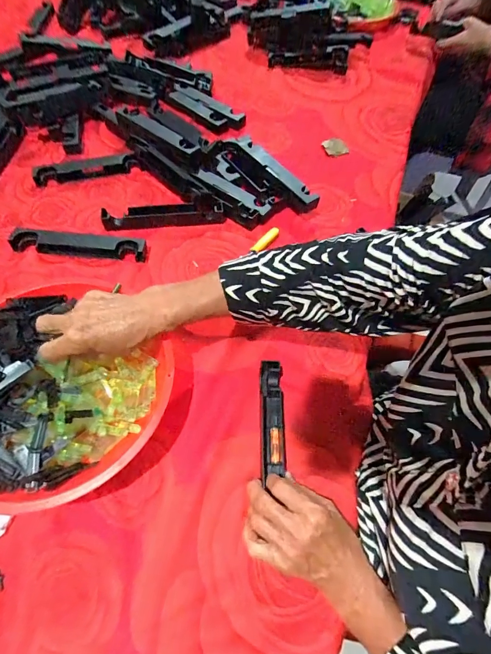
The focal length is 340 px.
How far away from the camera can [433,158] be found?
1.111 m

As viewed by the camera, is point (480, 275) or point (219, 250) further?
point (219, 250)

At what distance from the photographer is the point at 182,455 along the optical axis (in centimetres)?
38.6

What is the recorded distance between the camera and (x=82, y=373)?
0.406 m

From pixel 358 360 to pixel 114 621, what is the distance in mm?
392

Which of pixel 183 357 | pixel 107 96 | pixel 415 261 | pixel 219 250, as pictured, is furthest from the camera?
pixel 107 96

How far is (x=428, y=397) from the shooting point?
0.281 m

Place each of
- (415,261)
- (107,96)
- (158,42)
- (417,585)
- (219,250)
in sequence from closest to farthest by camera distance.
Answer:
(417,585), (415,261), (219,250), (107,96), (158,42)

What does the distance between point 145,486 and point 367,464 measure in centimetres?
24.2

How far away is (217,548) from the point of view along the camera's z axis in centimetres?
35.0

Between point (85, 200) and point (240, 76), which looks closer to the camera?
point (85, 200)

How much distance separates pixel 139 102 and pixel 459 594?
91.8cm

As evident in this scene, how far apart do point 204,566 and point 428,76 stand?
1238 mm

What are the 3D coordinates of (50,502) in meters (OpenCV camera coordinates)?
(-0.172, 0.155, 0.301)

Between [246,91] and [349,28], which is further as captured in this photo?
[349,28]

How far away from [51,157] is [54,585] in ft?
2.278

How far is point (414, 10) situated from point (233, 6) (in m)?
0.533

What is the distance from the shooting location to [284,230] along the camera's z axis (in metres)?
0.595

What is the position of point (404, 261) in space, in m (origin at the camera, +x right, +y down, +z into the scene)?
(0.141, -0.058, 0.302)

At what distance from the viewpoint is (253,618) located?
32.2 centimetres

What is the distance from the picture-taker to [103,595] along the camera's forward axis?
1.071 feet

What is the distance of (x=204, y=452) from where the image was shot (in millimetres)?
390

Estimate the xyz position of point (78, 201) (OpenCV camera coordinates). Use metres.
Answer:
(-0.295, -0.221, 0.604)
